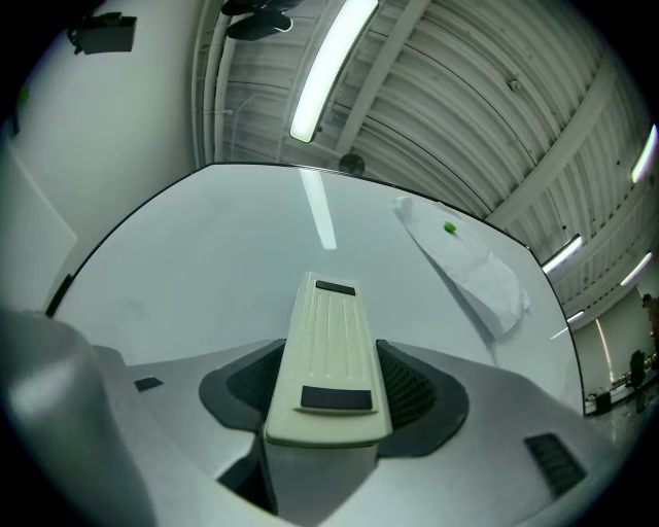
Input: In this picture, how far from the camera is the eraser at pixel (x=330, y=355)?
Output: roughly 74mm
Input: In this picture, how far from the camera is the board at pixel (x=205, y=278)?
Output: roughly 147mm
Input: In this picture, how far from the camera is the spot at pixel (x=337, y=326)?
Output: roughly 91mm
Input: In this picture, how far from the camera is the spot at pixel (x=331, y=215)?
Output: roughly 249mm
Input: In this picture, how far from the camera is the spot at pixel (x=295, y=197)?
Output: roughly 282mm
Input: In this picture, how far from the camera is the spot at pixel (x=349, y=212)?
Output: roughly 263mm
